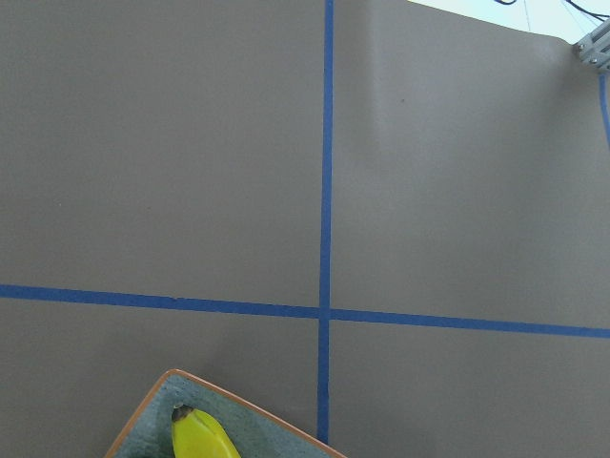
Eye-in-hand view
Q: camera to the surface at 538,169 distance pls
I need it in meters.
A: I'd estimate 0.538 m.
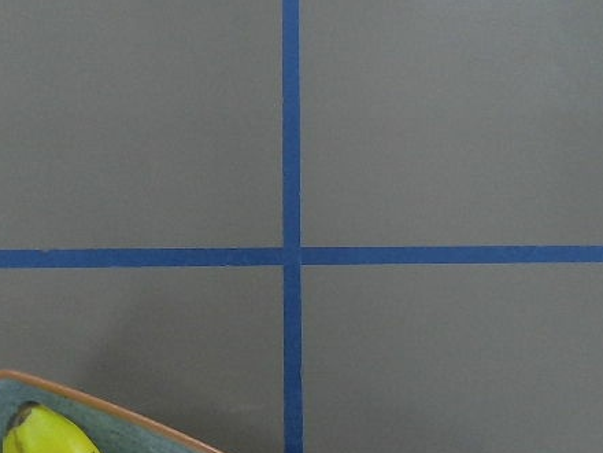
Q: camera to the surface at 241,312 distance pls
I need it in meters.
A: I'd estimate 0.358 m.
